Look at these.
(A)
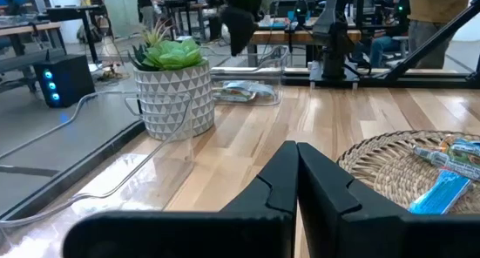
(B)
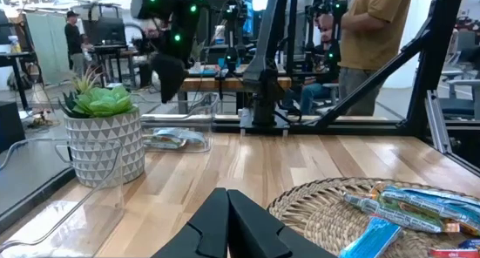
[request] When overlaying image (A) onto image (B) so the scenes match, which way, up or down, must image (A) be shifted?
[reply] down
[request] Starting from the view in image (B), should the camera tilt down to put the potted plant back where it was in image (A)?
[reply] yes
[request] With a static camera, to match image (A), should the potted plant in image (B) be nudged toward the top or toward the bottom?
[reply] toward the top
